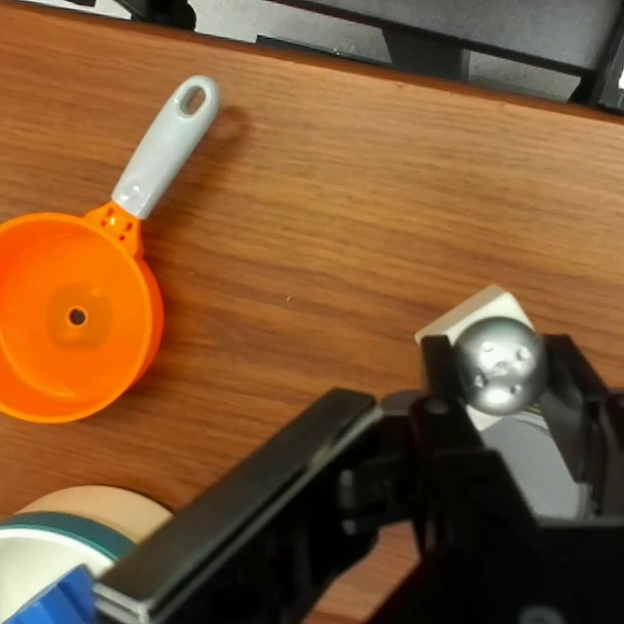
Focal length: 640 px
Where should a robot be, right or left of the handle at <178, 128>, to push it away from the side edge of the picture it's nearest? Left.
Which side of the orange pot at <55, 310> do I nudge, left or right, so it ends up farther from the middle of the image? Right.
